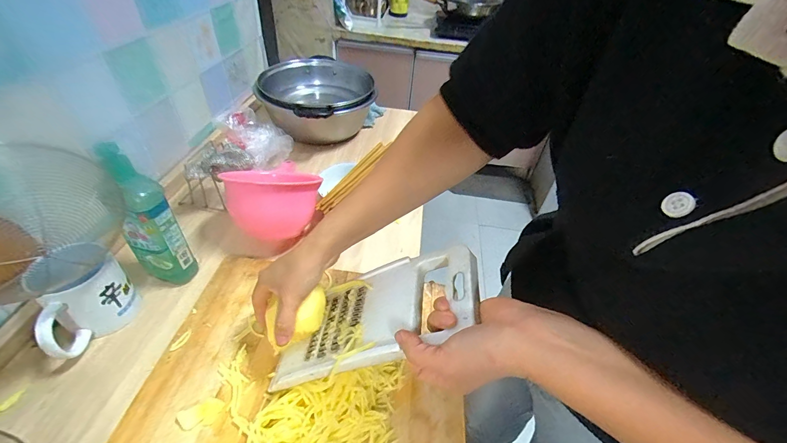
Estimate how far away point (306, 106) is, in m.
0.753
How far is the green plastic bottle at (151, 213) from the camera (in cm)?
43.6
